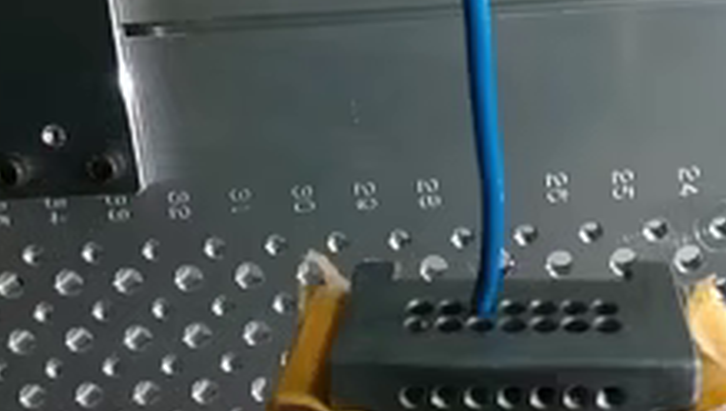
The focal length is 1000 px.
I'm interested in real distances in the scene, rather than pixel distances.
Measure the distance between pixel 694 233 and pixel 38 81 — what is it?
0.206 meters

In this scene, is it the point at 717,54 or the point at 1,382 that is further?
the point at 1,382

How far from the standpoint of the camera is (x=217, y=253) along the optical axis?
13.04 inches

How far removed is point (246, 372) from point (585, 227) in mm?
122

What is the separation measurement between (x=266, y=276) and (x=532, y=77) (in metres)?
0.107

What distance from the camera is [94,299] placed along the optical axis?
0.342 meters

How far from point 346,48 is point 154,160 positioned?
7.2 centimetres

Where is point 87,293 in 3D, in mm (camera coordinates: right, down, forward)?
(-89, 28, 342)

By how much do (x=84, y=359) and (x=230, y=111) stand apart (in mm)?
101

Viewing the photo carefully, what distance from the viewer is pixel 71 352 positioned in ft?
1.147

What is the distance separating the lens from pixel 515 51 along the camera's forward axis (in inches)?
11.44

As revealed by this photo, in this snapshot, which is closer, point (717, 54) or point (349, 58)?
point (717, 54)

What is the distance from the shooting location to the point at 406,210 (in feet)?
1.024

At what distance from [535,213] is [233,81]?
0.330ft

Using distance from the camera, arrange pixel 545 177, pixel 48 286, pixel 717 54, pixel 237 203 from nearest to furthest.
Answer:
pixel 717 54
pixel 545 177
pixel 237 203
pixel 48 286

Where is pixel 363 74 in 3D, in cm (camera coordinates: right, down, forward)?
(0.0, -3.9, 30.2)

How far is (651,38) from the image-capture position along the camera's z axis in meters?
0.282

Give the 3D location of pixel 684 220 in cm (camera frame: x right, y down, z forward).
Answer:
(9.8, 0.5, 29.5)

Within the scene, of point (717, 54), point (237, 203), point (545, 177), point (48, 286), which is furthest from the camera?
point (48, 286)

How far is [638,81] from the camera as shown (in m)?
0.286

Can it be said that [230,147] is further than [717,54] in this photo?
Yes

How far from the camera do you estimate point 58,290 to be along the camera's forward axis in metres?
0.344

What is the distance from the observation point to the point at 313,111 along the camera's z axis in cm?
30.9
